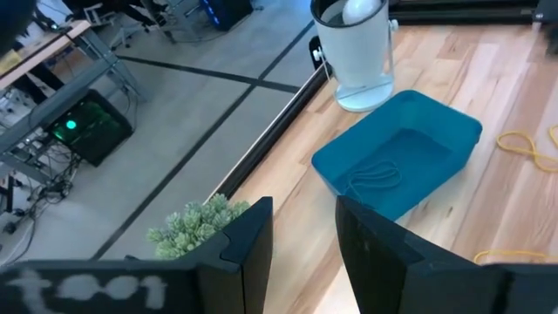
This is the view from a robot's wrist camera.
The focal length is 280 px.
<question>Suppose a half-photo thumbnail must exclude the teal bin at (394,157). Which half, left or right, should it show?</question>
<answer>left</answer>
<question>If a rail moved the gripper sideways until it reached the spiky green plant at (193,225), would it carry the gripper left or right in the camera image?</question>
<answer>left</answer>
